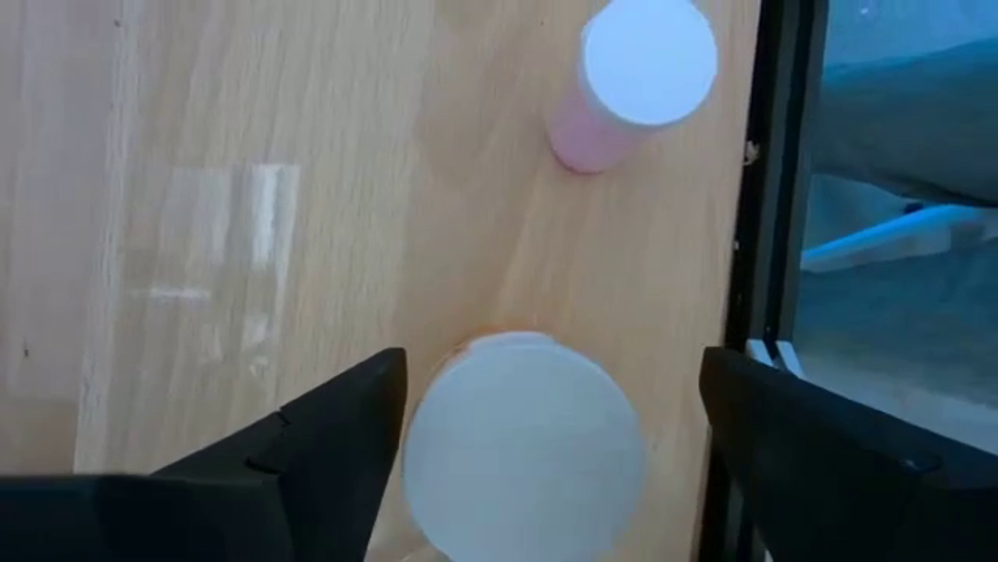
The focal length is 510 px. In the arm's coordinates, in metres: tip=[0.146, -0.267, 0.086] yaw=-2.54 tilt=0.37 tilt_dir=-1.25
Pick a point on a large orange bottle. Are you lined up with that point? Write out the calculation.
Large orange bottle: at (523, 445)
Where the gripper would land: (550, 373)
Gap right in the picture ≈ -0.008 m
Gap up in the picture ≈ -0.010 m
Picture right, in the arm's axes = (cos(yaw), sin(yaw)) = (cos(-2.54), sin(-2.54)) = (-0.824, -0.566)
Picture up, in the arm's axes = (-sin(yaw), cos(yaw)) = (0.566, -0.824)
Move = gap right × picture right + gap up × picture up = -0.008 × (-0.824, -0.566) + (-0.010) × (0.566, -0.824) = (0.001, 0.013) m
Goal = tip + move = (0.146, -0.267) + (0.001, 0.013) = (0.147, -0.254) m
Length of the move = √(0.001² + 0.013²) = 0.013 m
Lined up (within 0.02 m)? 0.013 < 0.02, so yes
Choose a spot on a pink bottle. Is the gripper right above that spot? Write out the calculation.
Pink bottle: at (624, 85)
Where the gripper would land: (550, 373)
Gap right in the picture ≈ 0.012 m
Gap up in the picture ≈ 0.058 m
Picture right, in the arm's axes = (cos(yaw), sin(yaw)) = (cos(-2.54), sin(-2.54)) = (-0.824, -0.566)
Picture up, in the arm's axes = (-sin(yaw), cos(yaw)) = (0.566, -0.824)
Move = gap right × picture right + gap up × picture up = 0.012 × (-0.824, -0.566) + 0.058 × (0.566, -0.824) = (0.023, -0.055) m
Goal = tip + move = (0.146, -0.267) + (0.023, -0.055) = (0.169, -0.322) m
Length of the move = √(0.023² + (-0.055)²) = 0.060 m
Lined up (within 0.02 m)? 0.060 ≥ 0.02, so no
